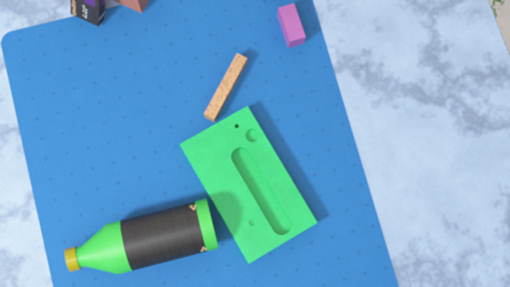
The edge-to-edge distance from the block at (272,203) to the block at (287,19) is 10.5 centimeters.
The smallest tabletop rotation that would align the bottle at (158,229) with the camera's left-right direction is 14°.
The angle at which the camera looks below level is 79°.
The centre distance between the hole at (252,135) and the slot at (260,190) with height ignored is 7.5 centimeters.
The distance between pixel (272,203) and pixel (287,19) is 25.1 centimeters.
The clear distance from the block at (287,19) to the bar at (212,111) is 6.2 centimeters.
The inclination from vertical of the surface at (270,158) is 90°.
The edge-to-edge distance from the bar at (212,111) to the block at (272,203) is 0.7 centimeters.
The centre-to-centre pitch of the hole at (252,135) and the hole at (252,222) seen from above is 11.5 centimeters.
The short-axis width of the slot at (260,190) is 2.6 centimeters.
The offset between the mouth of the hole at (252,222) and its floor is 0.3 centimeters.
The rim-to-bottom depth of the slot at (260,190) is 1.4 centimeters.
